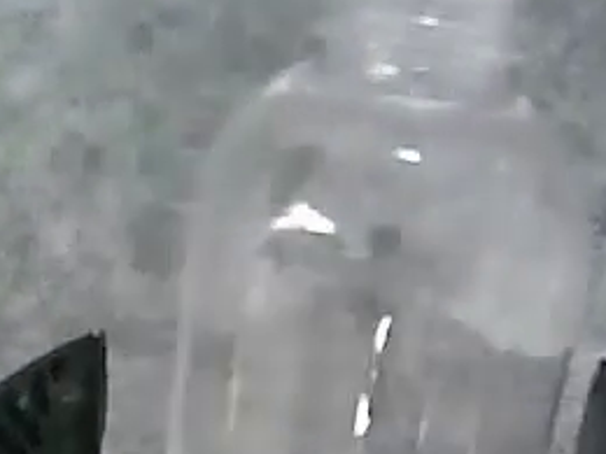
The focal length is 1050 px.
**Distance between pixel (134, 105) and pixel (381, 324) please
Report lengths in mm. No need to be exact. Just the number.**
41

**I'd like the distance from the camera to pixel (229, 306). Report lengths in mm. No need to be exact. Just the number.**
131

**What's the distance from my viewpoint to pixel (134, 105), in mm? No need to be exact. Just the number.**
127

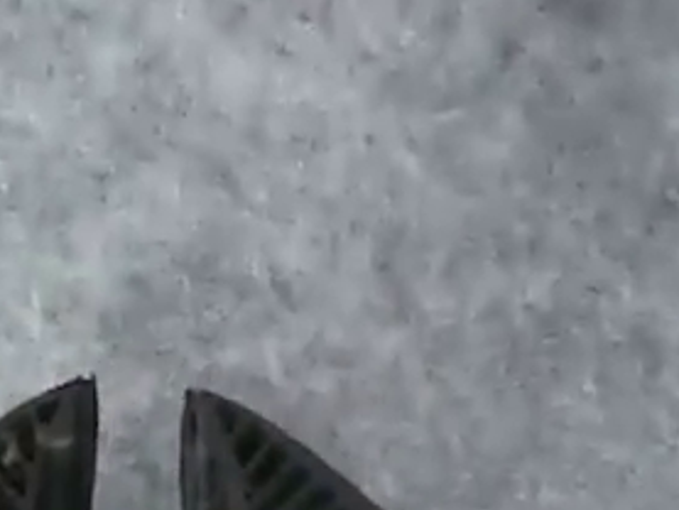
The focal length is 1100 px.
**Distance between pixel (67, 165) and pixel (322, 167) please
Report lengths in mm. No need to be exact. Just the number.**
37

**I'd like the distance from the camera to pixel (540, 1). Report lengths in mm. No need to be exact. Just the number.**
170

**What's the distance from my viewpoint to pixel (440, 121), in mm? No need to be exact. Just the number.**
165

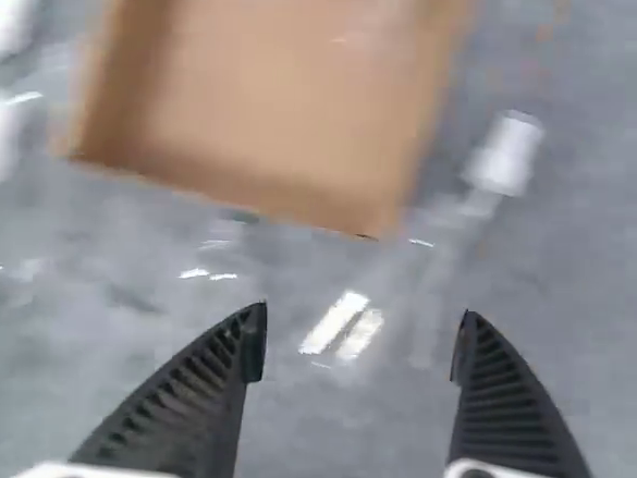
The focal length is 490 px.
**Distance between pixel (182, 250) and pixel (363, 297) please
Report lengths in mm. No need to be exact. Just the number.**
104

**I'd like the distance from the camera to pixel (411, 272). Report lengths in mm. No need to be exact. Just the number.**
273

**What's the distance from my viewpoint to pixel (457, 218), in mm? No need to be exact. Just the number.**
273

